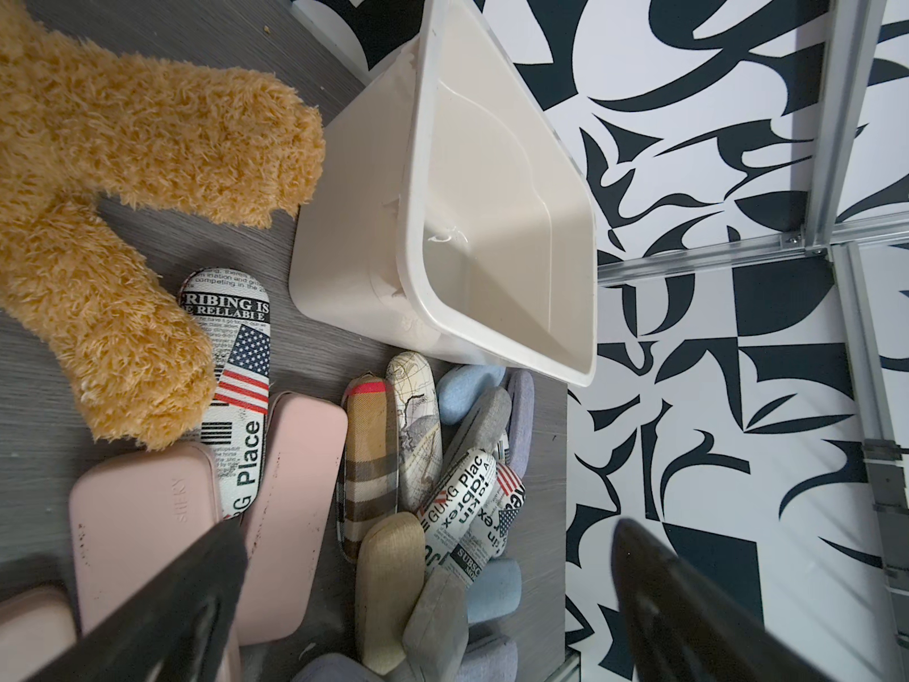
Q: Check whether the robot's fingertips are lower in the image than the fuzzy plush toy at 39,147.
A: Yes.
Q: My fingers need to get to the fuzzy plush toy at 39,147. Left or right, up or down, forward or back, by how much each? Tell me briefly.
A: I'd say 16.7 cm to the left, 7.9 cm up and 12.0 cm forward.
